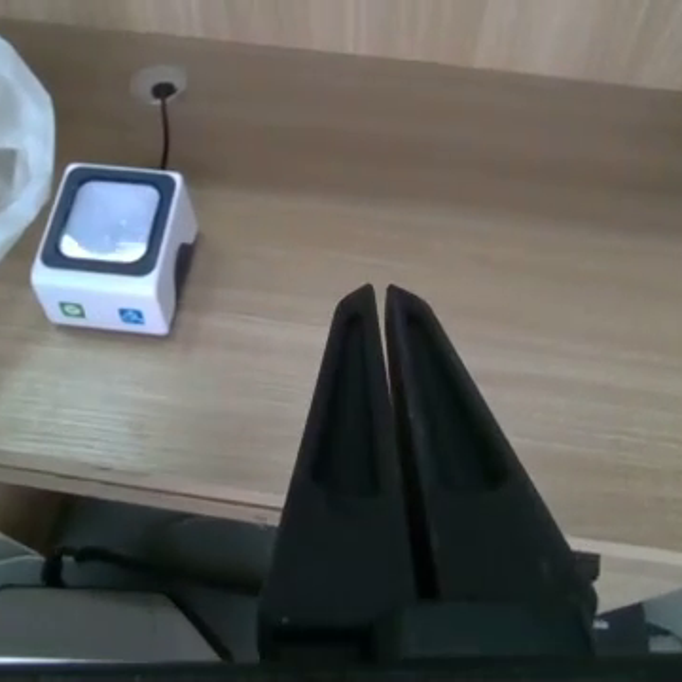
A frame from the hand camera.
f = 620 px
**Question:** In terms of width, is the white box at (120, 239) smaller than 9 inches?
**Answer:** yes

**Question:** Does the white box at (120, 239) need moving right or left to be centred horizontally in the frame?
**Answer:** right

